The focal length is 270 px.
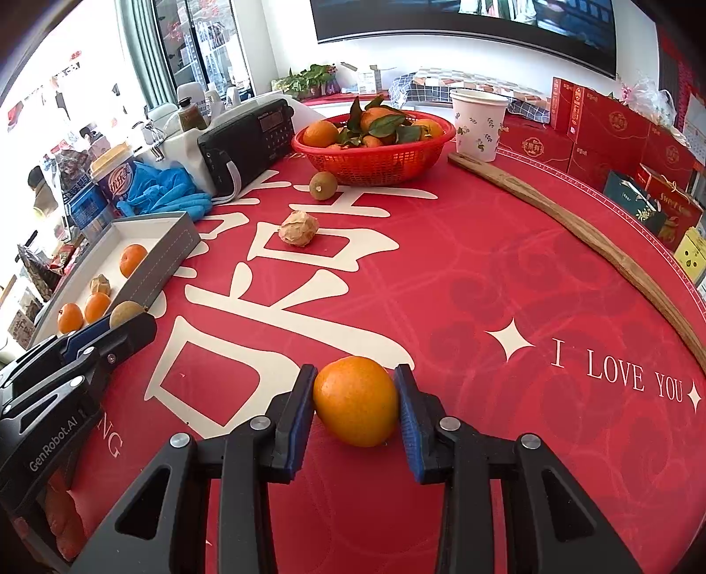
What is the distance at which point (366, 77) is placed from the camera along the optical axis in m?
1.214

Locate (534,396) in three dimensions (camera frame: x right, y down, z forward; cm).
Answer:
(9.0, 4.7, 10.9)

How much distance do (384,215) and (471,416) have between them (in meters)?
0.164

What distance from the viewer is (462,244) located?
0.182 metres

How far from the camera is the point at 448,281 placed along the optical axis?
0.533 feet

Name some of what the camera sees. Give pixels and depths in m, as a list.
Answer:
- orange (356, 399): 0.092 m

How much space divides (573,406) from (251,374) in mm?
176

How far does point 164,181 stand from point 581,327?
457mm

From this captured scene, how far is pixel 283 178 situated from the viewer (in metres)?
0.294

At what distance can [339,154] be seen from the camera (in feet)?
0.653

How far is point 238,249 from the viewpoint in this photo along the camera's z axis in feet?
0.704

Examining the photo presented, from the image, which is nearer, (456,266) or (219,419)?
(219,419)

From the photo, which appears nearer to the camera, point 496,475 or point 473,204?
point 496,475

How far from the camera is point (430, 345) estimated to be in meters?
0.137

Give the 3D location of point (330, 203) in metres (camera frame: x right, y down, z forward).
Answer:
(-0.023, -0.090, 0.238)

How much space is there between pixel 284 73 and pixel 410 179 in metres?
2.046

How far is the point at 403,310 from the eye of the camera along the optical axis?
0.153 meters

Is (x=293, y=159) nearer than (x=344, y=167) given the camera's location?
No
